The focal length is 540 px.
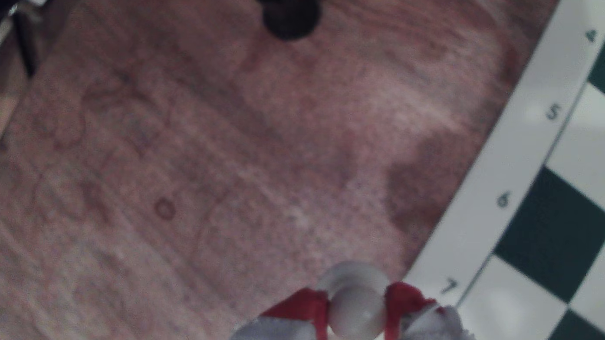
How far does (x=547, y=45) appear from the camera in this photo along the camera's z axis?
0.573ft

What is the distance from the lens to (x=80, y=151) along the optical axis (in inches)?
8.11

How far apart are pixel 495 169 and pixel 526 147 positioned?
1.4cm

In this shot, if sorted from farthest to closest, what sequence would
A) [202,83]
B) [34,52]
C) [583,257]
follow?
1. [34,52]
2. [202,83]
3. [583,257]

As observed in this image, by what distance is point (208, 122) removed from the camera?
196 millimetres

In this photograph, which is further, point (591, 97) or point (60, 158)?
point (60, 158)

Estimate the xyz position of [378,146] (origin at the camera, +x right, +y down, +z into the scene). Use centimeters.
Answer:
(2.6, -0.8, 18.4)

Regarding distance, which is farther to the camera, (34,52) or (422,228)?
(34,52)

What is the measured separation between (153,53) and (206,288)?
9.5cm

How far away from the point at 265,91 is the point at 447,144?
0.221ft

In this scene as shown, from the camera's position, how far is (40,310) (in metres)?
0.205

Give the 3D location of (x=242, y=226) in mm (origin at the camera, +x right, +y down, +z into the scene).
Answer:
(-22, 20, 190)

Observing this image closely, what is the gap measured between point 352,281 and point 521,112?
0.327 ft

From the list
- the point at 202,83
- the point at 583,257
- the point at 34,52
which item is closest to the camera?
the point at 583,257

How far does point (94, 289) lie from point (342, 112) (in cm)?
12.2

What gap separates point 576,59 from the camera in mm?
172

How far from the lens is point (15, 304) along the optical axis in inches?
8.19

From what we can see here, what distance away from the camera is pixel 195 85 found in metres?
0.198

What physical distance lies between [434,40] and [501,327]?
0.346ft

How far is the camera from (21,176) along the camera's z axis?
0.211 metres

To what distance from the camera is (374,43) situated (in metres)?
0.187

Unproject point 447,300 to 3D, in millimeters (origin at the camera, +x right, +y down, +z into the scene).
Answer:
(49, 45, 175)

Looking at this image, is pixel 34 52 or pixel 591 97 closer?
pixel 591 97
